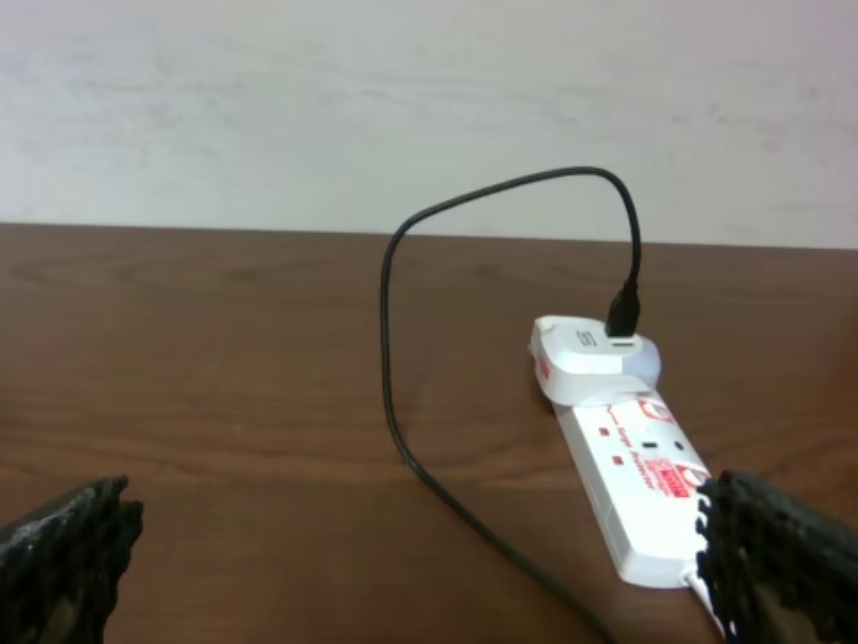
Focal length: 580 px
Am I, at my fingertips, closer than 0.55 meters to the white adapter at <642, 467>? Return a boolean.

True

